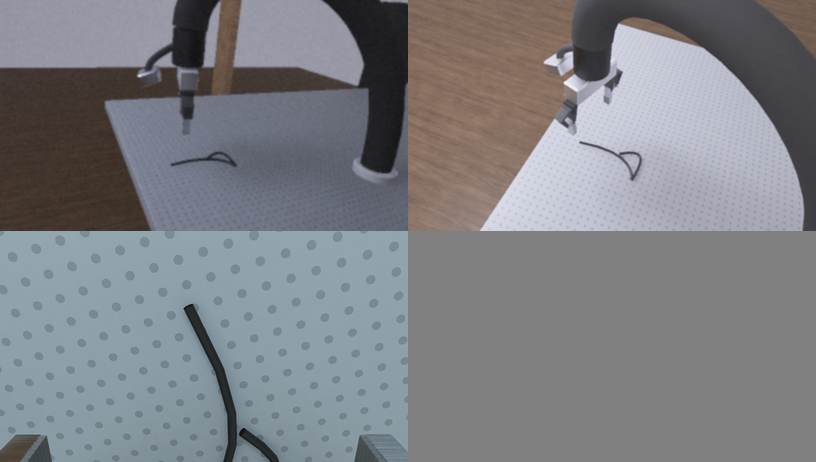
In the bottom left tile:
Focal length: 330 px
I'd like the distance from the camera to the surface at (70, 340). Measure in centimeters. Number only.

19.2

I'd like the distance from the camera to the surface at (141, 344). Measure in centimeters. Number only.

19.3

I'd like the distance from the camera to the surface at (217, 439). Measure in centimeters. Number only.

21.8

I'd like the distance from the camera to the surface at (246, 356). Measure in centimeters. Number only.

19.7

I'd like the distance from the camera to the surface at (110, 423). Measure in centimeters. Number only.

21.3

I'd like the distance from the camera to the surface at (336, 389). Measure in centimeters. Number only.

20.6

